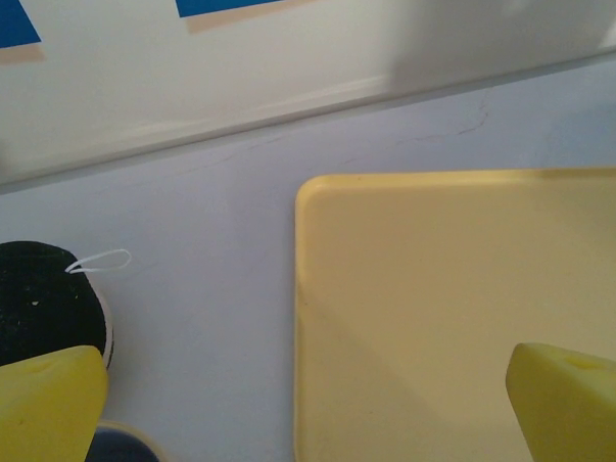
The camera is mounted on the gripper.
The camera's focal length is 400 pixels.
The side offset from the fingertips to the yellow tray seen at x=431, y=272 works out to 4.2 inches right.
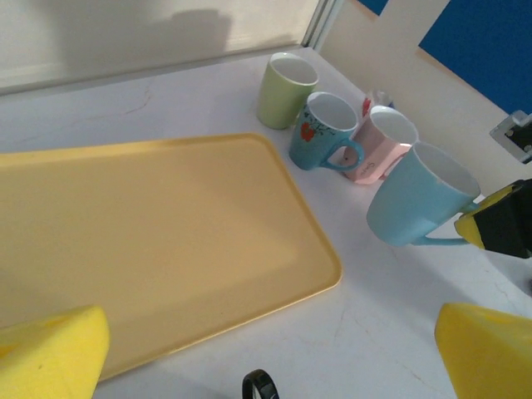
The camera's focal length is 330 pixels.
The side offset from the fingertips to the yellow tray seen at x=193, y=237 works out to 3.6 inches left.
